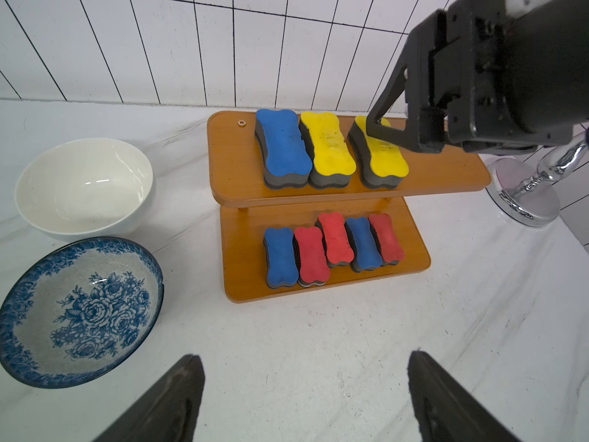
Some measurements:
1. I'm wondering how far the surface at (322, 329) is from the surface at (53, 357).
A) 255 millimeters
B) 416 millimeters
A) 255 millimeters
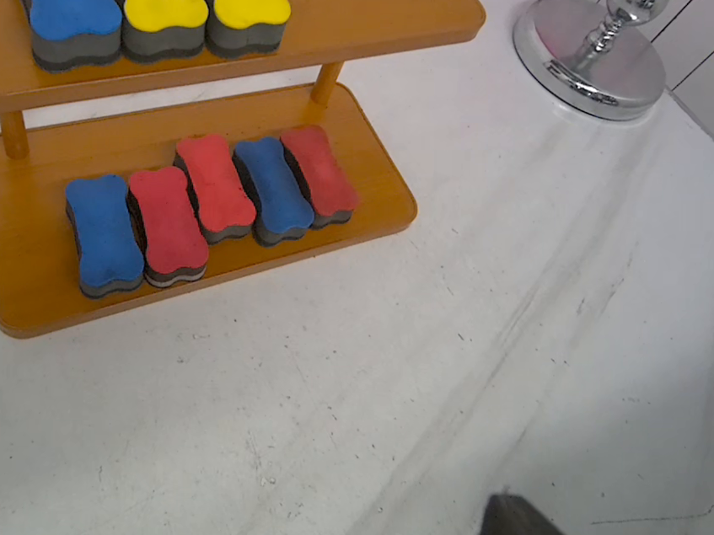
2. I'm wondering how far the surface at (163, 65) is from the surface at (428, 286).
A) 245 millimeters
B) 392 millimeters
A) 245 millimeters
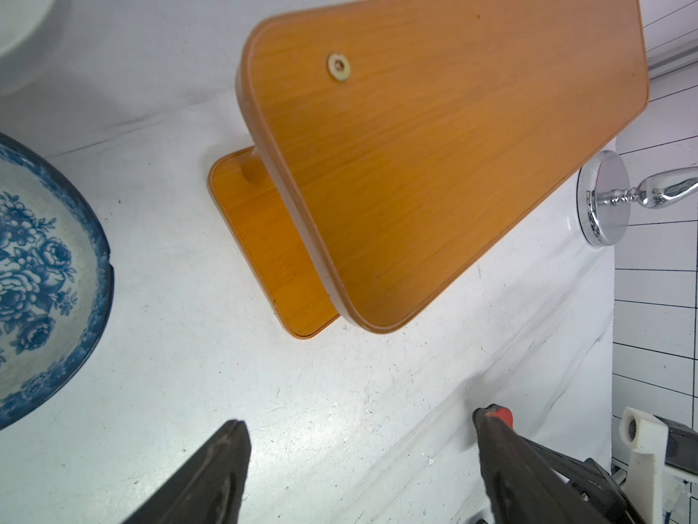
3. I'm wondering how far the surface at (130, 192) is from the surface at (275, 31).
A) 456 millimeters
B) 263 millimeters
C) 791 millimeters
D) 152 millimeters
D) 152 millimeters
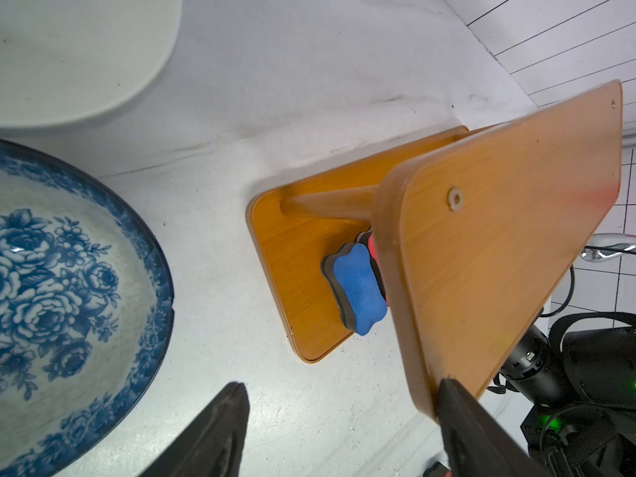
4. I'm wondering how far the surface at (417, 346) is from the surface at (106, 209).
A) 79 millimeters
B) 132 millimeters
B) 132 millimeters
